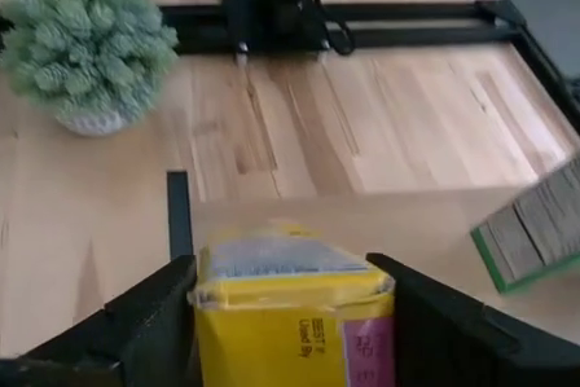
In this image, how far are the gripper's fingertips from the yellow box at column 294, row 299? 3.4 cm
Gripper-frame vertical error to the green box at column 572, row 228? 2.8 cm down
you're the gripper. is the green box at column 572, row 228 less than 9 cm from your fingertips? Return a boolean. false
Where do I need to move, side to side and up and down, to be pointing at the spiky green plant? 14.2 cm to the left and 4.4 cm up
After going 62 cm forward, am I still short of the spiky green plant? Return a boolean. false
